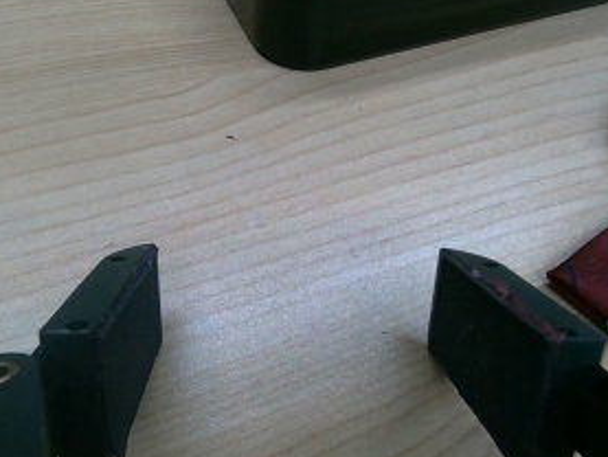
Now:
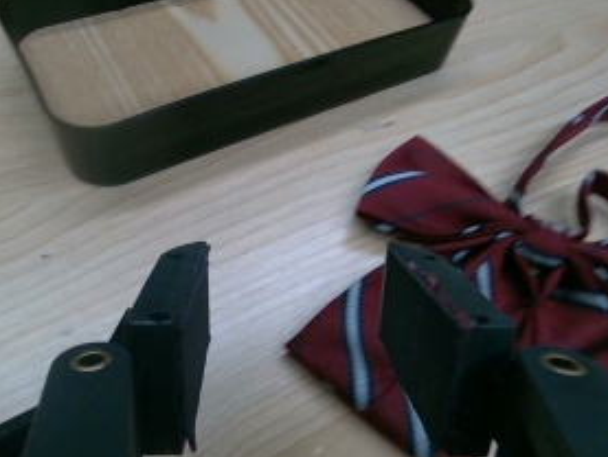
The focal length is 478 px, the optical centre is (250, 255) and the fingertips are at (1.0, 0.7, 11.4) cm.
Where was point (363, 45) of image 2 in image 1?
out of view
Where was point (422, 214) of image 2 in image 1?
out of view
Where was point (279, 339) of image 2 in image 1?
[535, 266]
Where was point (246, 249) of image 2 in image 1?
[481, 156]
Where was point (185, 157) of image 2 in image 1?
[391, 48]
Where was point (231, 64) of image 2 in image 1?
out of view
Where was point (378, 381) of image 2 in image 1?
out of view
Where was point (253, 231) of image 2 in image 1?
[483, 138]
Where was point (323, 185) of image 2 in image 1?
[569, 95]
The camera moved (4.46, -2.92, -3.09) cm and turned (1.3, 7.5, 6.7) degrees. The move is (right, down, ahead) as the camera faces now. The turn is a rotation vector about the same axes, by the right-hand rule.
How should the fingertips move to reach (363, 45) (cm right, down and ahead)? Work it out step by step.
Same point in image 1: out of view, so can't triangulate
Depth ≈ 19.4 cm
Right of the camera = (x − centre x) × depth ÷ focal length = (363 − 250) × 19.4 ÷ 478 = 4.6 cm
Down from the camera = (y − centre y) × depth ÷ focal length = (45 − 255) × 19.4 ÷ 478 = -8.5 cm
Offset = (right, down, depth) − fingertips = (4.6, -8.5, 19.4) − (1.0, 0.7, 11.4) = (3.6, -9.2, 8.0) cm
Between the fingers? no
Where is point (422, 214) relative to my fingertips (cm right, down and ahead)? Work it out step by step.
Same point in image 1: out of view, so can't triangulate
Depth ≈ 17.5 cm
Right of the camera = (x − centre x) × depth ÷ focal length = (422 − 250) × 17.5 ÷ 478 = 6.3 cm
Down from the camera = (y − centre y) × depth ÷ focal length = (214 − 255) × 17.5 ÷ 478 = -1.5 cm
Offset = (right, down, depth) − fingertips = (6.3, -1.5, 17.5) − (1.0, 0.7, 11.4) = (5.3, -2.2, 6.1) cm
Between the fingers? no
